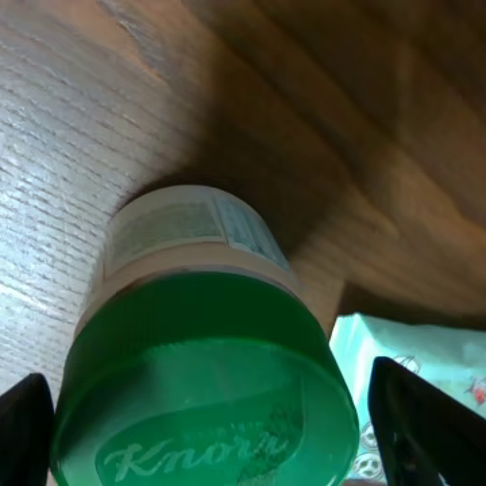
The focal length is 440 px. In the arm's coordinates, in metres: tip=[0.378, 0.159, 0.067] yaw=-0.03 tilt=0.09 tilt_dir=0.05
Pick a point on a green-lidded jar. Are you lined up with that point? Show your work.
Green-lidded jar: pixel (207, 402)
Where the gripper would land: (197, 402)
Offset right in the picture ≈ 0.001 m
Offset up in the picture ≈ 0.008 m
Picture right, in the arm's axes = (cos(yaw), sin(yaw)) = (cos(-0.03), sin(-0.03)) = (1.000, -0.030)
Picture up, in the arm's axes = (-sin(yaw), cos(yaw)) = (0.030, 1.000)
Move = offset right × picture right + offset up × picture up = 0.001 × (1.000, -0.030) + 0.008 × (0.030, 1.000) = (0.001, 0.008) m
Target = tip + move = (0.378, 0.159) + (0.001, 0.008) = (0.379, 0.167) m
Length of the move = √(0.001² + 0.008²) = 0.008 m
Lined up (within 0.02 m)? 0.008 < 0.02, so yes
